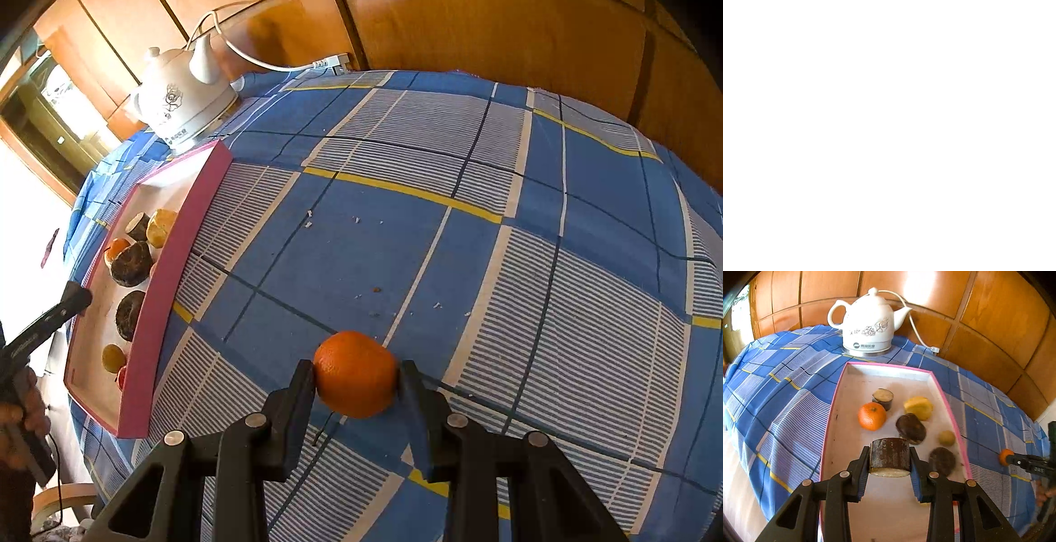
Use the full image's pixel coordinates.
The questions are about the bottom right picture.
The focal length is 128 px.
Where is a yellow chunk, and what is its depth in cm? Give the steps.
Location: (918, 408)
Edge pixels: (906, 400), (932, 413)
Size in the image = sqrt((932 - 906)^2 + (413 - 400)^2) = 29 px
Real size ≈ 4.9 cm
Depth = focal length * real size / size in the image = 128 * 4.9 / 29 = 21.6 cm
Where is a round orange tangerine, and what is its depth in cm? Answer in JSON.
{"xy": [871, 415], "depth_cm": 16.4}
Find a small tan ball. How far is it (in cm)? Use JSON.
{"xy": [946, 438], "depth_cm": 18.3}
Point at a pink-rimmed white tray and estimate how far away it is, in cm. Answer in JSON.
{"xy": [939, 419], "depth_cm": 22.5}
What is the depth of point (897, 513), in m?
0.124
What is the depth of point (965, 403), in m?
0.285
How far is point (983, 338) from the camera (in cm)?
31.3
